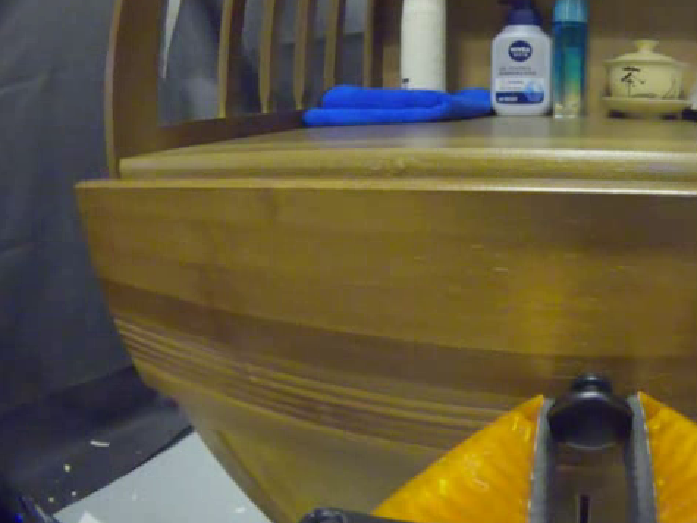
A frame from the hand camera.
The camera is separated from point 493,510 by 8.8 cm.
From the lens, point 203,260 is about 22.3 cm away.
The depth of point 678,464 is 8.5 cm.
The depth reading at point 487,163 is 14.8 cm.
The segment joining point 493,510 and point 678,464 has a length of 4.8 cm.
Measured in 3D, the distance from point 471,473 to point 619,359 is 7.5 cm.
